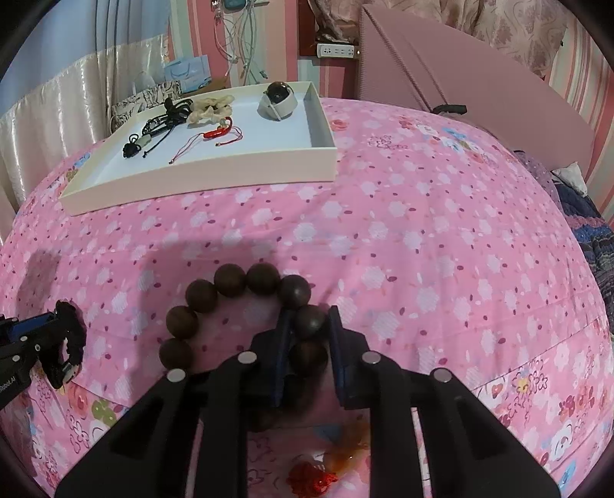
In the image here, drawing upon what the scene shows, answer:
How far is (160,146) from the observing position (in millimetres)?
251

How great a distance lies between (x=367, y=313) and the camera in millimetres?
126

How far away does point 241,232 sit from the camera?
162 mm

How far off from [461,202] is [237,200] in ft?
0.64

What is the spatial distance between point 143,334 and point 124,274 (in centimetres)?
5.6

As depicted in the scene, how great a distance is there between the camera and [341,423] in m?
0.09

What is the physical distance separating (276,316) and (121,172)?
279 mm

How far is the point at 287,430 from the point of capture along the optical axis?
0.09 meters

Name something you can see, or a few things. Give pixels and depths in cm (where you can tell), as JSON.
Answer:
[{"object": "red tassel", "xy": [311, 479]}, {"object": "pink padded board", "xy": [461, 84], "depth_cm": 62.5}]

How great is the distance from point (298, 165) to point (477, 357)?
18.6cm

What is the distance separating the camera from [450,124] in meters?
0.31

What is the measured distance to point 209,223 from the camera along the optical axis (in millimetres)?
168

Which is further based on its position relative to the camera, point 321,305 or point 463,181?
point 463,181

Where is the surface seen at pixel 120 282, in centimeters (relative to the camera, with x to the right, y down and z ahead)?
(-13.9, 2.3, 13.4)

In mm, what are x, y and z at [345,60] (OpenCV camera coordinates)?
(154, -763, 709)

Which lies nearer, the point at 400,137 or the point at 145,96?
the point at 400,137

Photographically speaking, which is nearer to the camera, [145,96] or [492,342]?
[492,342]

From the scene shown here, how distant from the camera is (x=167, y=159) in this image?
0.747 ft
